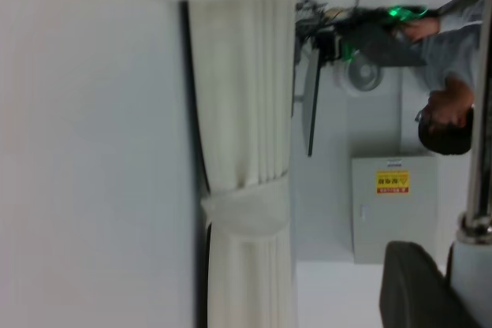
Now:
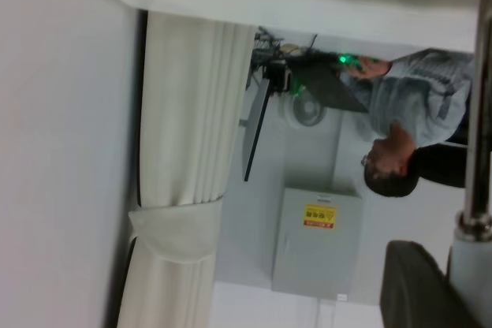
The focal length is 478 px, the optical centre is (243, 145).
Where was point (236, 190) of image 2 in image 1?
[301, 167]
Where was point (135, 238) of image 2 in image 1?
[210, 224]
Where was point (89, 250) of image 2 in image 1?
[168, 239]
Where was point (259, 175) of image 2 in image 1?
[323, 149]
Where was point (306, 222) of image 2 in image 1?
[379, 190]
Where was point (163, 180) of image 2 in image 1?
[227, 164]
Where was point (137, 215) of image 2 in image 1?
[209, 202]
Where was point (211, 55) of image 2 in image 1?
[254, 33]
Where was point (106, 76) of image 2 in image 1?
[157, 70]
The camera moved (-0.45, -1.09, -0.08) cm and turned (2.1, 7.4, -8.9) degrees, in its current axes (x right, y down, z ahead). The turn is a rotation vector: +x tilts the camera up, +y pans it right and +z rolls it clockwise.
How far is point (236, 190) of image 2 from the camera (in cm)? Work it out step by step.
Match in image 1: (301, 167)
Lens distortion: small
Without the rotation = (301, 167) rotated by (-2.1, -7.4, 8.9) degrees = (234, 188)
Shift in x = 234 − 236 = -2 px, too small to triangulate
Estimated depth ≈ 336.9 cm
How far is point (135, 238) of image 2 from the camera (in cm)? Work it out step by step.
Match in image 1: (210, 224)
Lens distortion: small
Without the rotation = (210, 224) rotated by (-2.1, -7.4, 8.9) degrees = (133, 233)
Shift in y = 233 − 238 = -5 px, too small to triangulate
Estimated depth ≈ 93.0 cm
